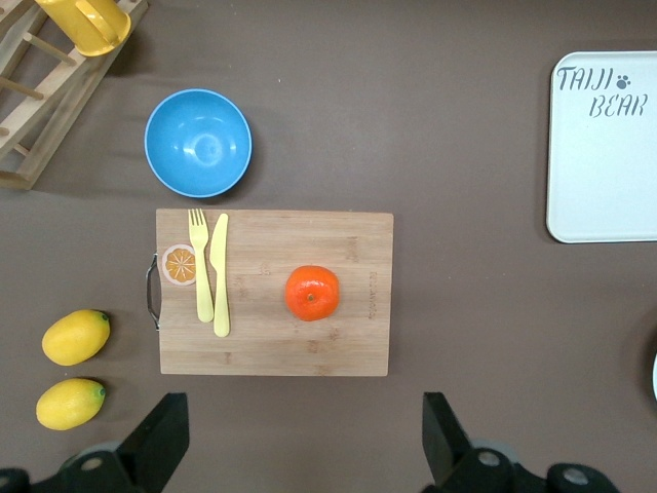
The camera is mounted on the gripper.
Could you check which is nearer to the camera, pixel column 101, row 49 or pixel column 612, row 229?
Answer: The nearer one is pixel column 101, row 49.
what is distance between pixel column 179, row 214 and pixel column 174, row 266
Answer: That's roughly 7.3 cm.
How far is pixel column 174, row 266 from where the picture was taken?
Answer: Around 55.4 cm.
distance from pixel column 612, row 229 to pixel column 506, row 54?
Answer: Just about 29.6 cm.
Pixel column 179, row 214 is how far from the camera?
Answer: Roughly 55.0 cm from the viewpoint.
